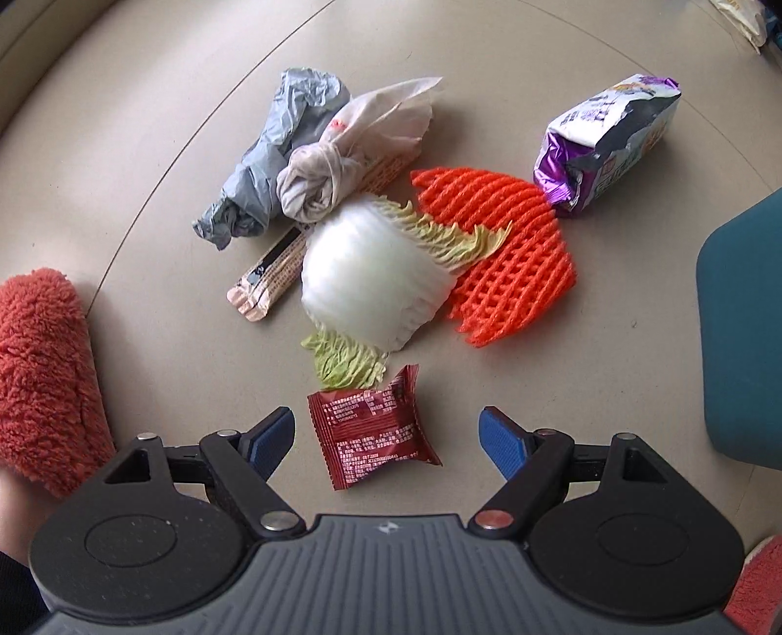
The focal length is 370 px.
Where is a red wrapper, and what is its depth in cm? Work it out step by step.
Position in the image: (365, 428)
Edges: (319, 441), (418, 416)
Apparent size = √((418 − 319)² + (441 − 416)²) = 102 px
Physical size ≈ 5.6 cm
Depth = focal length × physical size / apparent size = 370 × 5.6 / 102 = 20.3 cm
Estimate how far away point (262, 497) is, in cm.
6.7
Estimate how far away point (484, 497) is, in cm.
19.8
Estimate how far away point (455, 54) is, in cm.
24.4
